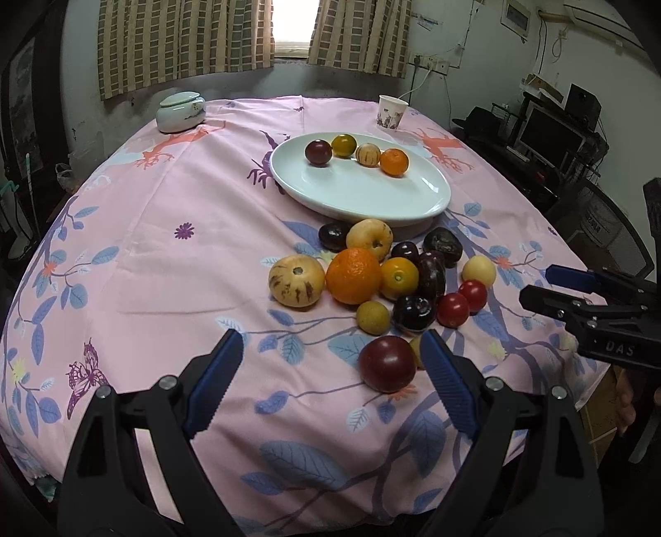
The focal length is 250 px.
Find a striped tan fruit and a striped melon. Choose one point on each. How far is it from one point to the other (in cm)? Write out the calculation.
Striped tan fruit: pixel (368, 154), depth ≈ 36.6 cm
Striped melon: pixel (296, 281), depth ≈ 19.1 cm
Difference across the image ≈ 20.0 cm
Depth difference = 36.6 - 19.1 = 17.5 cm
Distance = sqrt(difference across the image^2 + depth difference^2) = sqrt(20.0^2 + 17.5^2) = 26.6 cm
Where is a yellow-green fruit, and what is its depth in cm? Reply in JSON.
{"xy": [344, 145], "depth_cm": 37.8}
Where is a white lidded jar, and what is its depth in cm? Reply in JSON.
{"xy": [181, 112], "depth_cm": 44.4}
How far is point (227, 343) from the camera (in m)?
0.10
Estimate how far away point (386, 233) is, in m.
0.24
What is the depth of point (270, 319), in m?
0.20
